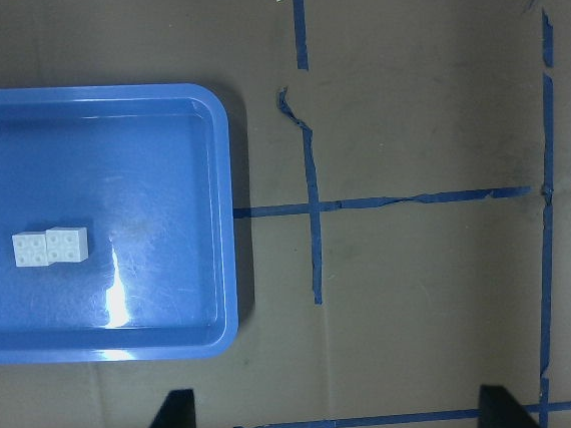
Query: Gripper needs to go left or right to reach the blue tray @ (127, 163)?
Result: Left, as far as I can tell.
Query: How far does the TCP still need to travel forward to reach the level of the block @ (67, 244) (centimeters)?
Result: Around 29.8 cm forward.
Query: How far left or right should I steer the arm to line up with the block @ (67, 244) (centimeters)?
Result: Best guess: 24.1 cm left.
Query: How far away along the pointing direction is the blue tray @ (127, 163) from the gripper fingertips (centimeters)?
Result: 31.2 cm forward.
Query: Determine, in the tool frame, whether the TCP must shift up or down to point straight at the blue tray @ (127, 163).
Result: It's up in the gripper's frame.
